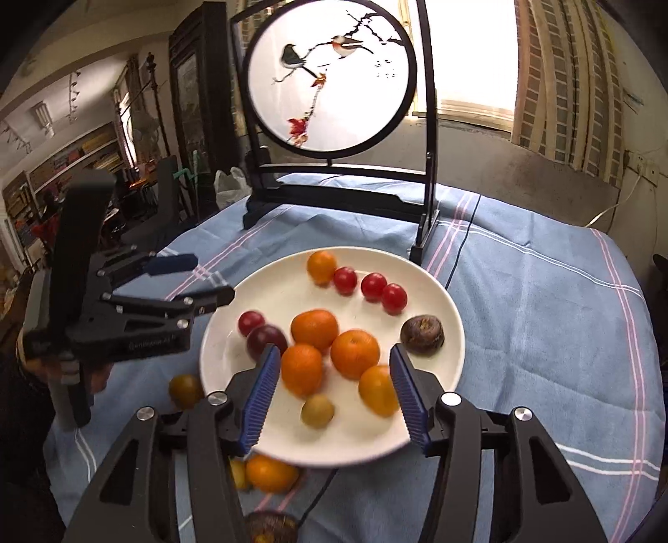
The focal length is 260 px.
Weighing the spot at (136, 341) against the spot at (166, 257) for camera distance, the nearer is the spot at (136, 341).
The spot at (434, 234) has a depth from the camera of 401 mm.
Depth-wise, the spot at (160, 163) exceeds the spot at (362, 307) by 1285 mm.
The spot at (350, 207) is at a depth of 424 mm.
Relative to the camera, the spot at (279, 69) sits at a depth of 302 mm.
Taking depth into account, the spot at (136, 341) and the spot at (350, 207) are 380 mm apart.
